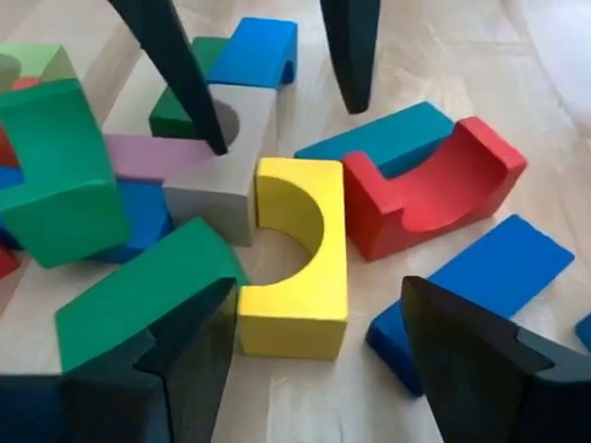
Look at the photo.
Question: Which of pixel (x=95, y=217) or pixel (x=63, y=55) is the shorter distance from the camera?
Answer: pixel (x=95, y=217)

Question: How far away does pixel (x=81, y=116) sit from the point where this was shot in millimetres?
Answer: 140 mm

Question: Pixel (x=176, y=43) is how far from the camera in millimetres?
Answer: 101 mm

Question: Which object lies further away from the lens, pixel (x=532, y=289) or pixel (x=459, y=373)?
Answer: pixel (x=532, y=289)

